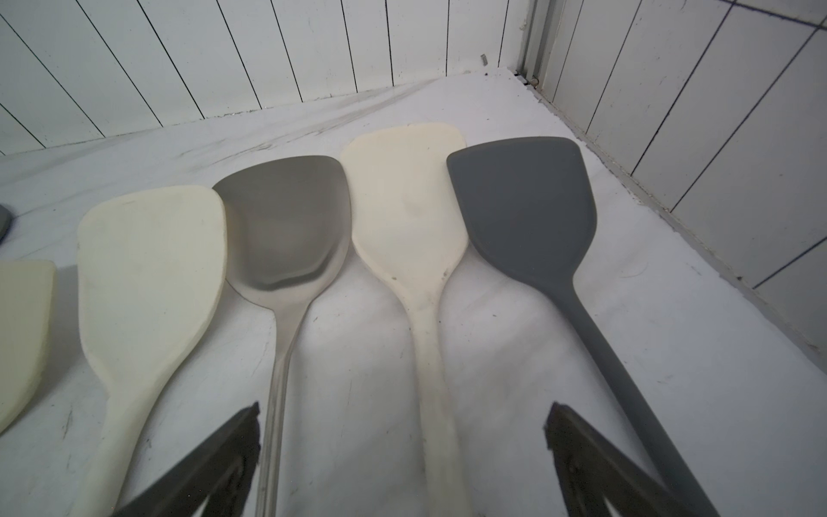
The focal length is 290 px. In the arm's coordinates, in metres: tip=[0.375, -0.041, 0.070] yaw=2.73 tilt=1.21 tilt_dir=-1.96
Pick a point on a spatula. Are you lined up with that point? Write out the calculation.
Spatula: at (153, 235)
Spot straight below the gripper: (409, 455)
Error right in the picture ≈ -0.155 m
Error up in the picture ≈ 0.101 m
Picture right, in the arm's axes = (cos(yaw), sin(yaw)) = (cos(2.73), sin(2.73)) = (-0.916, 0.400)
Picture up, in the arm's axes = (-sin(yaw), cos(yaw)) = (-0.400, -0.916)
Move = error right · picture right + error up · picture up = -0.155 · (-0.916, 0.400) + 0.101 · (-0.400, -0.916) = (0.102, -0.155) m
Target = tip + move = (0.375, -0.041) + (0.102, -0.155) = (0.477, -0.196) m
Distance to move = √(0.102² + (-0.155)²) = 0.186 m
Lined up (within 0.02 m)? 0.186 ≥ 0.02, so no
